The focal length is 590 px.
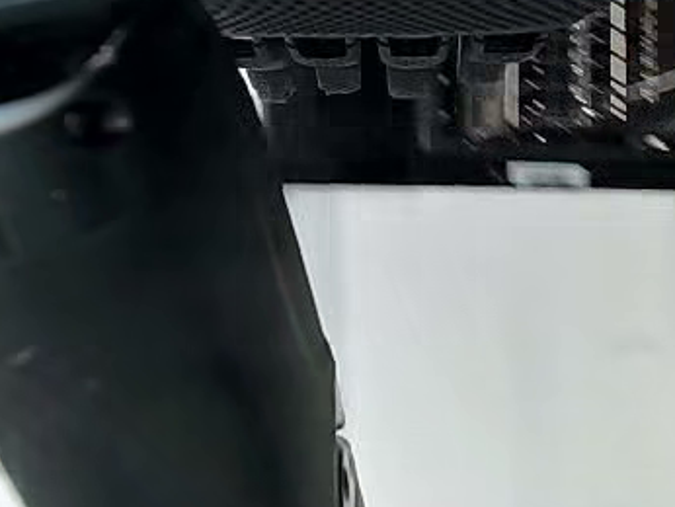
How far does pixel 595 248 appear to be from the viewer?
443mm

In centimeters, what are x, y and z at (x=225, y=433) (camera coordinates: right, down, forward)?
(-1.2, 1.9, 6.5)

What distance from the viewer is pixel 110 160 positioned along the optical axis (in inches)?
2.01

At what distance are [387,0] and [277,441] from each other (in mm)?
60

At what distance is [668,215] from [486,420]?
21.3 centimetres

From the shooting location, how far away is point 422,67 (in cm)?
12.0

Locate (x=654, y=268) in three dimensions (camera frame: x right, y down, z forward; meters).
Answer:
(0.248, 0.012, 0.450)

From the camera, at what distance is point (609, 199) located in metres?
0.440

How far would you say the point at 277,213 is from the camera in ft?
0.240

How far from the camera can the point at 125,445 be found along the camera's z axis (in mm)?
61

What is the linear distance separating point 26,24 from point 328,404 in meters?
0.057

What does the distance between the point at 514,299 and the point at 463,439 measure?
10.6cm

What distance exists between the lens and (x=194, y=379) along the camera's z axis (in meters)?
0.061

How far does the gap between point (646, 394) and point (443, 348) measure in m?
0.167

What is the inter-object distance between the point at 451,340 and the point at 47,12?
39.9 cm

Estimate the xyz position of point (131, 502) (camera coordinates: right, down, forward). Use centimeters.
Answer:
(-2.1, 2.5, 6.4)

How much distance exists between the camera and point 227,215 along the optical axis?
0.062 m

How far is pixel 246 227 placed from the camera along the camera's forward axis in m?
0.065
